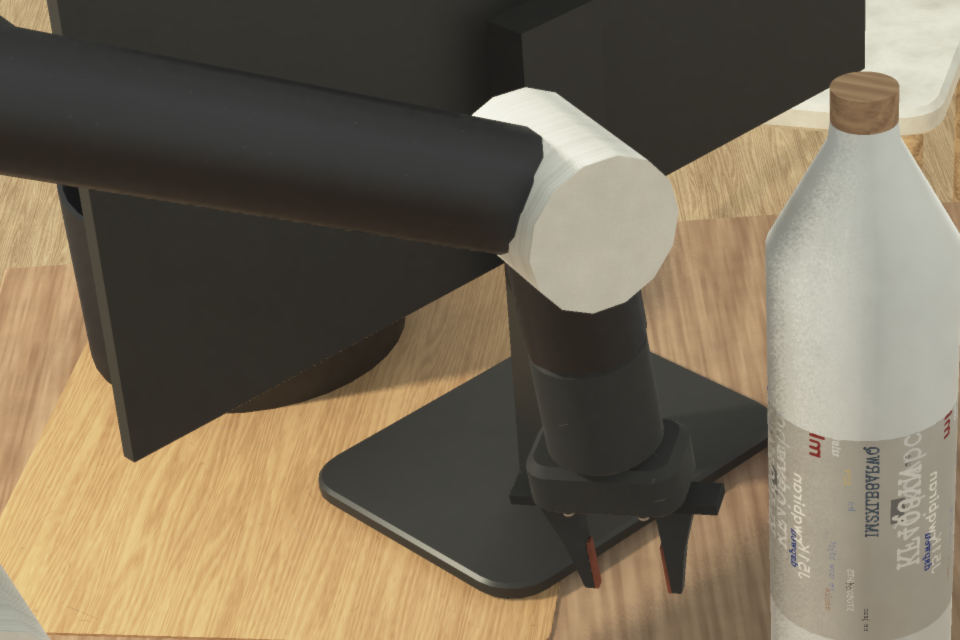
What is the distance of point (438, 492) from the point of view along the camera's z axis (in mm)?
1413

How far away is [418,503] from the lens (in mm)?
1405

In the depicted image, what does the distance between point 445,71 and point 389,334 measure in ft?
1.003

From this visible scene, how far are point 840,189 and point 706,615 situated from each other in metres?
0.284

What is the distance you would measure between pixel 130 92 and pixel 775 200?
239.1 cm

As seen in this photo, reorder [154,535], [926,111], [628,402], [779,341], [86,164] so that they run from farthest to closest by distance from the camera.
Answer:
[926,111]
[154,535]
[779,341]
[628,402]
[86,164]

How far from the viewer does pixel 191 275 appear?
3.964 feet

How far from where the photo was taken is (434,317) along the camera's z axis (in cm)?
159.0

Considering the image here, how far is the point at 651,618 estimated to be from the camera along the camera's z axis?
132.4 centimetres

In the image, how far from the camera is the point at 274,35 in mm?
1194

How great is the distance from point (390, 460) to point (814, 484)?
32.0cm

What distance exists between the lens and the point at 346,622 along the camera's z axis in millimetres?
1336

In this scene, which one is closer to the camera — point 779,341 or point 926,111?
point 779,341

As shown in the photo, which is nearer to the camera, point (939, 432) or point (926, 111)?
point (939, 432)

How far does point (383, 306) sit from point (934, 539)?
29.7 centimetres

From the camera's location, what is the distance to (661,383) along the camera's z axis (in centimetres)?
149.0

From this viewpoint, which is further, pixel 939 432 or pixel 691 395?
pixel 691 395

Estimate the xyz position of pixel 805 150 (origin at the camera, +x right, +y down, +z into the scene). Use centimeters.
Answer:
(42.1, -21.9, 336.4)

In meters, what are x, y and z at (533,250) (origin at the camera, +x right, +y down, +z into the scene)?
(0.021, -0.027, 1.010)

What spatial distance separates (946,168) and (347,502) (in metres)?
2.018

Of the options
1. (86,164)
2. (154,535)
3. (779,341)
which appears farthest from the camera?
(154,535)

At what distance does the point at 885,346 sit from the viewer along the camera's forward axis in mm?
1147

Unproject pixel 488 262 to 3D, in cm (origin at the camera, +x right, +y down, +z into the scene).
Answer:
(0.4, -3.0, 135.1)
